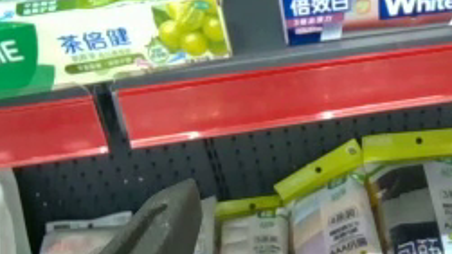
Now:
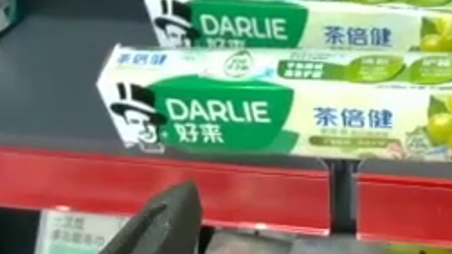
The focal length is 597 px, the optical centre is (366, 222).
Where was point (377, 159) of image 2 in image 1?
[130, 76]
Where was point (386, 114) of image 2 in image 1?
[121, 31]
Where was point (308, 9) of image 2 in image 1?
out of view
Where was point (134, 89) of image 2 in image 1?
out of view
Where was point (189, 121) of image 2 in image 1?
out of view
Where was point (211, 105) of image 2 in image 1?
out of view
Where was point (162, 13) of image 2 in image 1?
out of view
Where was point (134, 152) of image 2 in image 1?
out of view
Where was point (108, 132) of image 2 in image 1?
out of view
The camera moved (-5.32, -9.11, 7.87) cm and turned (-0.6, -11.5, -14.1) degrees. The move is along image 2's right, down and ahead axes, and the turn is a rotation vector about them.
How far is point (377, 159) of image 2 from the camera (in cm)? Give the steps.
In image 1: (130, 76)
Lens distortion: small
With the camera's turn undone = (130, 76) rotated by (0.6, 11.5, 14.1) degrees = (299, 40)
Shift in y = 40 - 159 = -119 px
Pixels from centre = 40 - 222 = -182 px
Depth = (focal length * move down - pixels from centre * move ahead) / shift = (597 * (-9.11) - (-182) * 7.87) / (-119) = (-5438.67 - (-1432.34)) / (-119) = -4006.33 / (-119) = 33.7 cm
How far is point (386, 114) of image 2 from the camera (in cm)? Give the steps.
In image 1: (121, 31)
Lens distortion: small
With the camera's turn undone = (121, 31) rotated by (0.6, 11.5, 14.1) degrees = (301, -3)
Shift in y = -3 - 114 = -117 px
Pixels from centre = -3 - 222 = -225 px
Depth = (focal length * move down - pixels from centre * move ahead) / shift = (597 * (-9.11) - (-225) * 7.87) / (-117) = (-5438.67 - (-1770.75)) / (-117) = -3667.92 / (-117) = 31.3 cm
